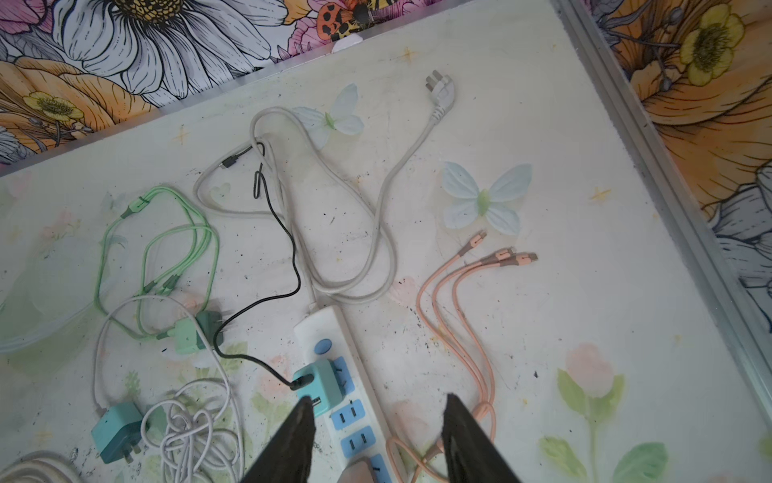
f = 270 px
As seen in the photo, from the gripper the teal plug located at (325, 393) is off to the left.
Horizontal side of the white power strip located at (355, 421) where the fingertips appear: right
